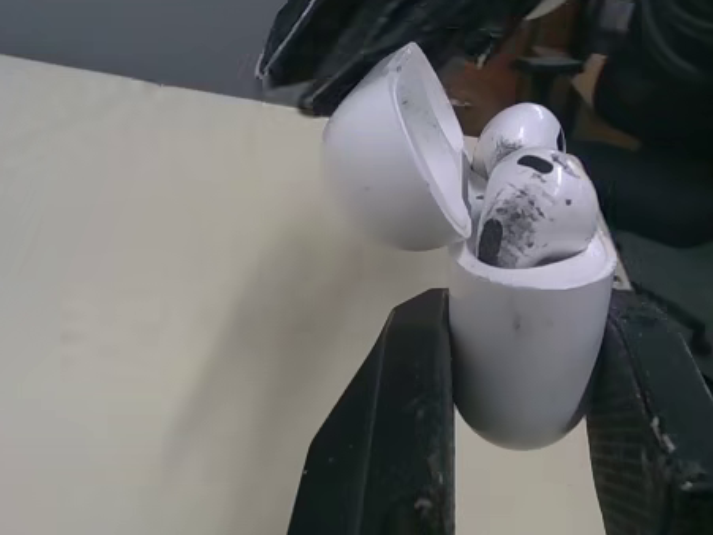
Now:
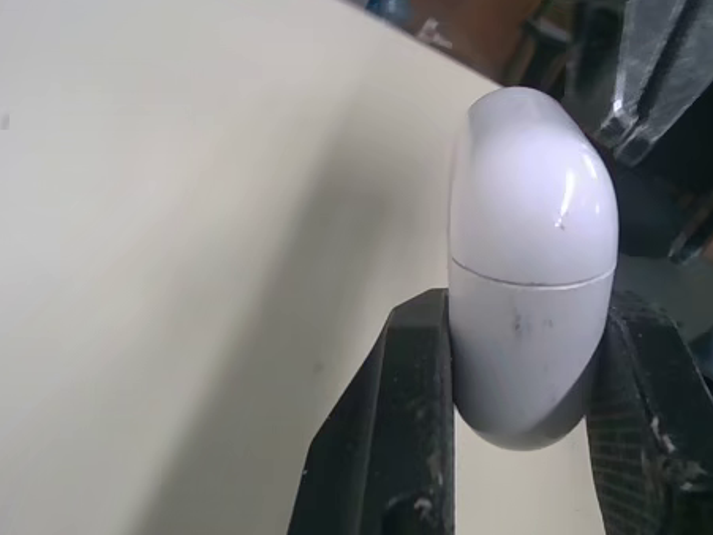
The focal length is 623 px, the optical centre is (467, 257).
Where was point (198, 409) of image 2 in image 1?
[287, 528]
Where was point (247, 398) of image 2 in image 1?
hidden
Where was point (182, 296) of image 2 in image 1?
[253, 433]
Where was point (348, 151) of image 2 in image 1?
[370, 254]
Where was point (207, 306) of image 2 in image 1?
[276, 435]
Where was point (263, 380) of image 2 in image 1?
hidden
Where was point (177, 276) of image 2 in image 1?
[246, 417]
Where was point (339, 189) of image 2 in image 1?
[369, 292]
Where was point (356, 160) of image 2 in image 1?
[379, 260]
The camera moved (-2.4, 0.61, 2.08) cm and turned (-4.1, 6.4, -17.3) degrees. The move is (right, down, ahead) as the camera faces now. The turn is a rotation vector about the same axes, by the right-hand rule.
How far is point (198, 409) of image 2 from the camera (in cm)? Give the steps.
In image 1: (287, 528)
Lens distortion: small
Without the rotation = (287, 528) rotated by (4.1, -6.4, 17.3) degrees = (147, 411)
Disparity in x = 147 - 198 = -51 px
Pixels from centre = 147 - 467 = -320 px
Depth = (focal length * move right - pixels from centre * move ahead) / disparity = (623 * (-2.4) - (-320) * 2.08) / (-51) = (-1495.2 - (-665.6)) / (-51) = -829.6 / (-51) = 16.3 cm
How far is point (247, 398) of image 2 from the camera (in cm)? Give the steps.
In image 1: hidden, so can't triangulate
Estimated depth: about 17.1 cm
